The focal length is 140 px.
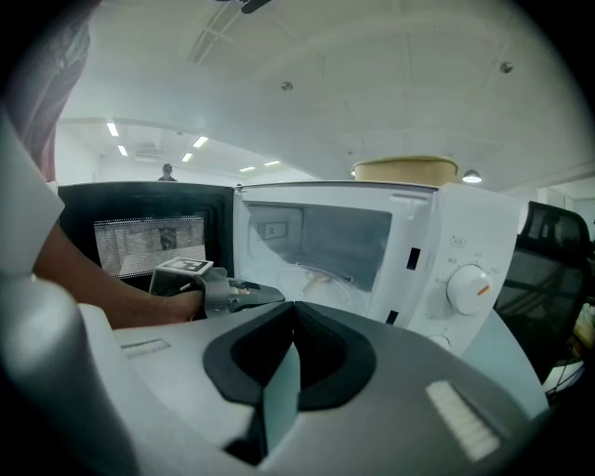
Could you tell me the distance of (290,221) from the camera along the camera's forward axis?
0.477 m

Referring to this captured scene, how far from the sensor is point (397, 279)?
152 millimetres

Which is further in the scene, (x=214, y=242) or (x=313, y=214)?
(x=313, y=214)

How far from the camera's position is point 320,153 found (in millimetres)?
3610

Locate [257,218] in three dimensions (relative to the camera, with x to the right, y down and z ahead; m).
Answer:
(-0.104, -0.041, 0.363)

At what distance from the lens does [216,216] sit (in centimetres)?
28.5

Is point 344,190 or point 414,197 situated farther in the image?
point 344,190

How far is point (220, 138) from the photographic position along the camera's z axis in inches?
91.22

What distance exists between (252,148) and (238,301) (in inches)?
134.72

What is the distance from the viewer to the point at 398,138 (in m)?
2.769

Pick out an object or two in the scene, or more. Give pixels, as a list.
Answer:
- control knob [468,288]
- plate [321,276]

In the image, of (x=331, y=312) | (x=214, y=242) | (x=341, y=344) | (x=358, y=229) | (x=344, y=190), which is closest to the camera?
(x=341, y=344)

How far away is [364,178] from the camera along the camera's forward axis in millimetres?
233

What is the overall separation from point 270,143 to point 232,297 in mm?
3498

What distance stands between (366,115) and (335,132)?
884 mm

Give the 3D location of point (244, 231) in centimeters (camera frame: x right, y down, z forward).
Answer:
(-12.8, -0.6, 33.2)

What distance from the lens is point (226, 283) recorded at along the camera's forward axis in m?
0.159

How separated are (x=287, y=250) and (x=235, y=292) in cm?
30.7
